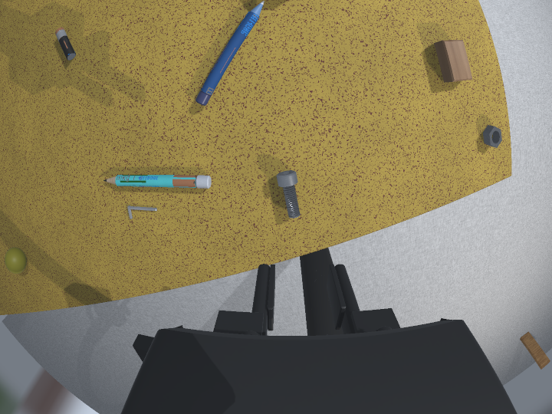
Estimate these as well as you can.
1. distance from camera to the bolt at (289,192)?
19.1 cm
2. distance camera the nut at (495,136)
17.0 cm
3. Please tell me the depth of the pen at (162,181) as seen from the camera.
19.1 cm
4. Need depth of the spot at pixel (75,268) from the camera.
24.9 cm
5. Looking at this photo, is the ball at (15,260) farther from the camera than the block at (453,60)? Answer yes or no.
yes
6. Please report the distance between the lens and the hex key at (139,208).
20.9 cm
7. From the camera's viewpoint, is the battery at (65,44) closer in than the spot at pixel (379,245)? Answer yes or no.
yes
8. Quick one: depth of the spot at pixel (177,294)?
108.9 cm
